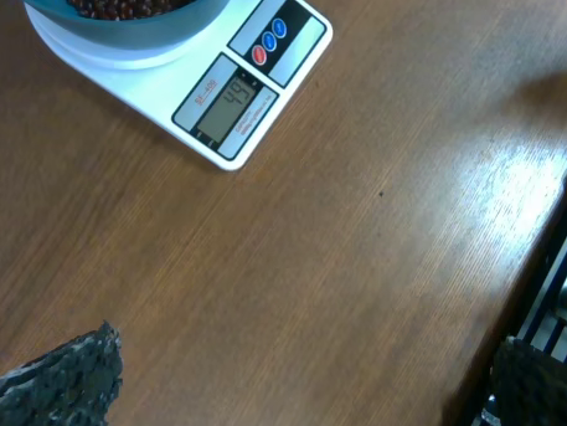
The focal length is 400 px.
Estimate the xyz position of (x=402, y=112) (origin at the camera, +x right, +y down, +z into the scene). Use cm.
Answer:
(10.5, -8.8, 34.6)

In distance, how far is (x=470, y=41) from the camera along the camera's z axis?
361 millimetres

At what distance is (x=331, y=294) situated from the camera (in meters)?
0.323

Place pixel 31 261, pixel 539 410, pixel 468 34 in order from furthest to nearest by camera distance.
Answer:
pixel 468 34, pixel 31 261, pixel 539 410

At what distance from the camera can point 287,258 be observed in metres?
0.324

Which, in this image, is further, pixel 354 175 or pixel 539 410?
pixel 354 175

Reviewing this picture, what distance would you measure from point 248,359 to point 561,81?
1.251 ft

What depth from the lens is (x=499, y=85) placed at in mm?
358

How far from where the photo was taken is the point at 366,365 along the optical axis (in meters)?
0.318

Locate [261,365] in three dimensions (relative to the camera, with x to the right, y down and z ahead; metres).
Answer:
(-0.017, 0.118, 0.312)

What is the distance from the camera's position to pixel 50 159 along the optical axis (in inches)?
12.60

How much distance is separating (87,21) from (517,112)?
0.349m

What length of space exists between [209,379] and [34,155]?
0.216 metres

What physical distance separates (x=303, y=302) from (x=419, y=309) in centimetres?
9.8

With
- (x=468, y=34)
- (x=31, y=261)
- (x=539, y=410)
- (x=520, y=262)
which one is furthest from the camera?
(x=468, y=34)

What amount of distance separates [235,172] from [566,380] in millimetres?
282

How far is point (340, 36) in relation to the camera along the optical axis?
0.350 meters

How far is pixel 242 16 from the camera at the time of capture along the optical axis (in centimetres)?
32.2

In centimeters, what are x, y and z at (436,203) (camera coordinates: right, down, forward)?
(13.2, -0.9, 33.9)

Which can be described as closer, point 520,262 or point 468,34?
point 520,262

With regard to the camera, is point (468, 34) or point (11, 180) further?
point (468, 34)

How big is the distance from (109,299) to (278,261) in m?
0.129

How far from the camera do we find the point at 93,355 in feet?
0.285
